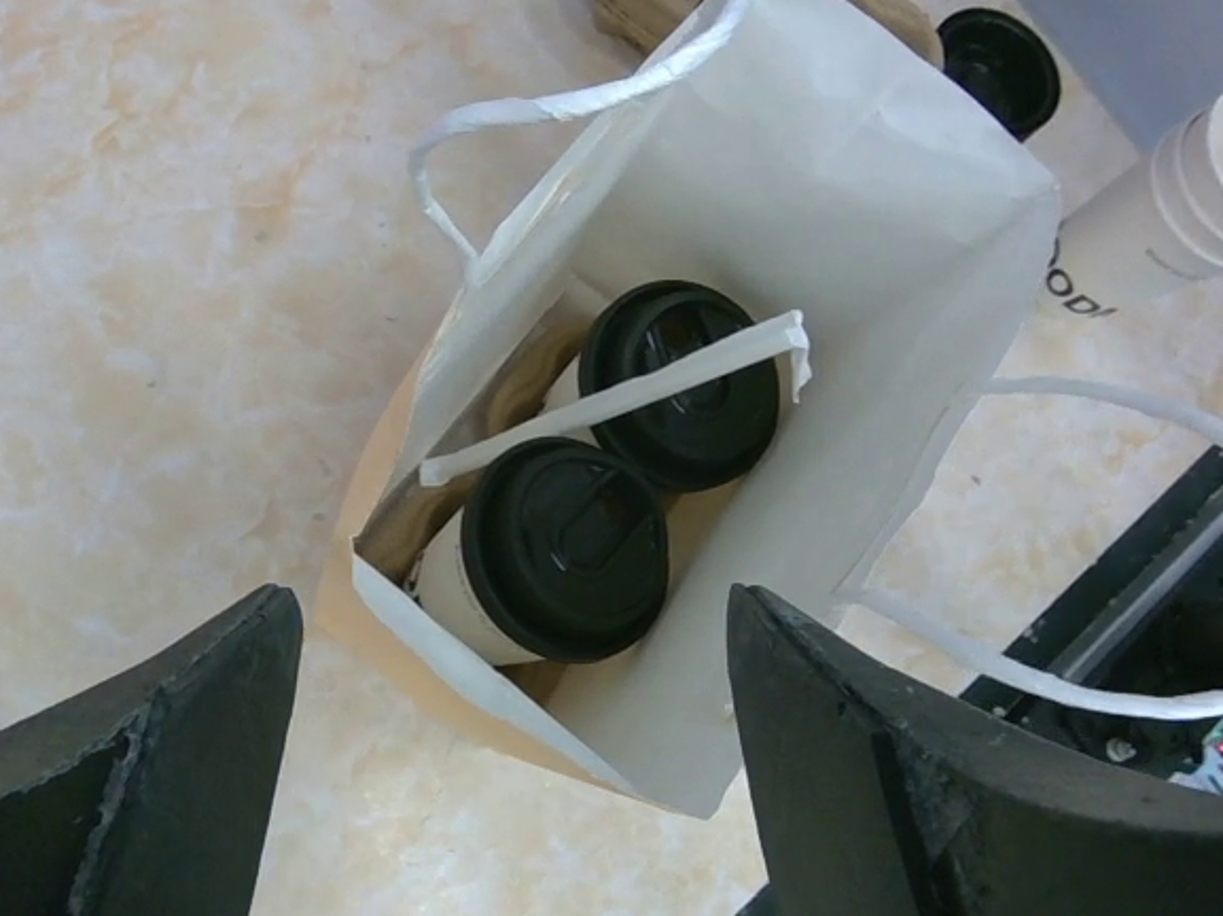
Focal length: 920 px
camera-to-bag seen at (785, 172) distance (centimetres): 32.0
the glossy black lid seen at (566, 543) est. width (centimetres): 8.1
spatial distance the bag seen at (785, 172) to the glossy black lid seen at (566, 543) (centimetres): 15.3
